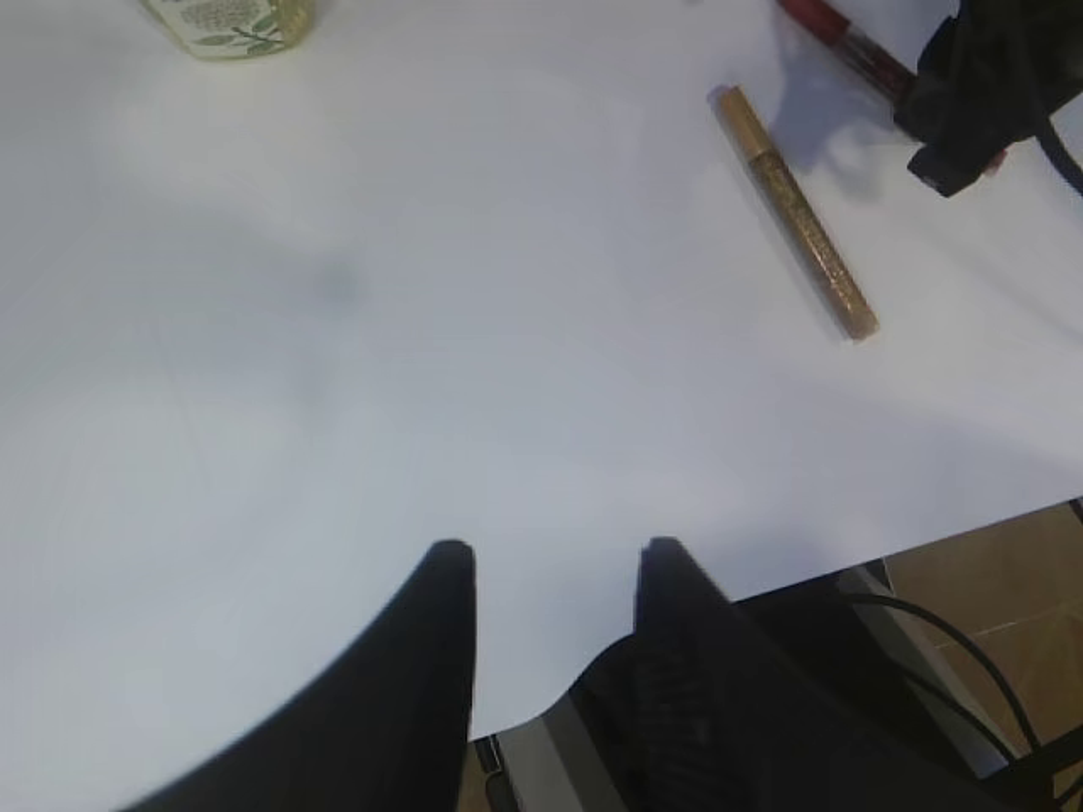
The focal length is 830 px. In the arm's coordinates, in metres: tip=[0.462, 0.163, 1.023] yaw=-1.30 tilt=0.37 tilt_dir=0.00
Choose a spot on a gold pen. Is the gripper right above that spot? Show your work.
Gold pen: pixel (769, 168)
Going straight down, the gripper lands at: (490, 442)
Gap right in the picture ≈ 0.123 m
Gap up in the picture ≈ 0.125 m
Picture right, in the arm's axes = (cos(yaw), sin(yaw)) = (cos(-1.30), sin(-1.30)) = (0.267, -0.964)
Picture up, in the arm's axes = (-sin(yaw), cos(yaw)) = (0.964, 0.267)
Move = gap right · picture right + gap up · picture up = 0.123 · (0.267, -0.964) + 0.125 · (0.964, 0.267) = (0.153, -0.085) m
Target = tip + move = (0.462, 0.163) + (0.153, -0.085) = (0.615, 0.078) m
Length of the move = √(0.153² + (-0.085)²) = 0.175 m
Lined up (within 0.02 m)? 0.175 ≥ 0.02, so no
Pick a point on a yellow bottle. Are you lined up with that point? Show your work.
Yellow bottle: pixel (215, 29)
Going straight down, the gripper lands at: (490, 442)
Gap right in the picture ≈ -0.110 m
Gap up in the picture ≈ 0.164 m
Picture right, in the arm's axes = (cos(yaw), sin(yaw)) = (cos(-1.30), sin(-1.30)) = (0.267, -0.964)
Picture up, in the arm's axes = (-sin(yaw), cos(yaw)) = (0.964, 0.267)
Move = gap right · picture right + gap up · picture up = -0.110 · (0.267, -0.964) + 0.164 · (0.964, 0.267) = (0.129, 0.150) m
Target = tip + move = (0.462, 0.163) + (0.129, 0.150) = (0.591, 0.313) m
Length of the move = √(0.129² + 0.150²) = 0.198 m
Lined up (within 0.02 m)? 0.198 ≥ 0.02, so no
